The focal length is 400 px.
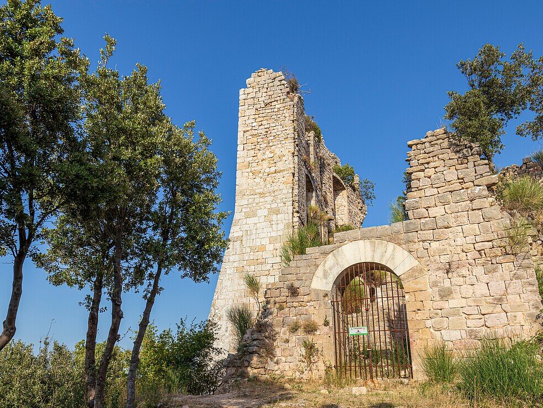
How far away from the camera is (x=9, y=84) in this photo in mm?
6866

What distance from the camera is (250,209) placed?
14645 millimetres

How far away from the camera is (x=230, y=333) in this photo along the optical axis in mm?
12895

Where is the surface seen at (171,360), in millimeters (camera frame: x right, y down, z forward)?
(-2603, 4066, 10563)

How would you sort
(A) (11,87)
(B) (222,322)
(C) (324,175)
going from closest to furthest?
(A) (11,87) → (B) (222,322) → (C) (324,175)

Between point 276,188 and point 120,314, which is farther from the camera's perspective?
point 276,188

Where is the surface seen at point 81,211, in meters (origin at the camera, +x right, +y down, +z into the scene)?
(-3.67, 0.14, 7.87)

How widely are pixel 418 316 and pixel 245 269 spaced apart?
6.80 m

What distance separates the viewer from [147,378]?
34.8 feet

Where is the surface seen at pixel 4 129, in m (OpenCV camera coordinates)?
(-4.40, -1.22, 6.73)

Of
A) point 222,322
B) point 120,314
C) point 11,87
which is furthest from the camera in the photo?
point 222,322

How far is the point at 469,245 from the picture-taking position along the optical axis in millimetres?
8238

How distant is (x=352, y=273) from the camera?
32.4 ft

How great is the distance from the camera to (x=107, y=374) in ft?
30.7

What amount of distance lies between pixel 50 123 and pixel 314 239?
23.1 ft

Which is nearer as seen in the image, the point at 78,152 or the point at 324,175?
the point at 78,152

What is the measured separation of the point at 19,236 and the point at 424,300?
7628 millimetres

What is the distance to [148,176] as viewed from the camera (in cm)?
873

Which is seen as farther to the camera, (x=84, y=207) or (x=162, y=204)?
(x=162, y=204)

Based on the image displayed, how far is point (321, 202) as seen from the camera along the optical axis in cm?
1728

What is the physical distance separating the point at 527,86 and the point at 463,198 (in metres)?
7.33

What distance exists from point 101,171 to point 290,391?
5744mm

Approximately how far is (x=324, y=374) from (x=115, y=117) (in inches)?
281
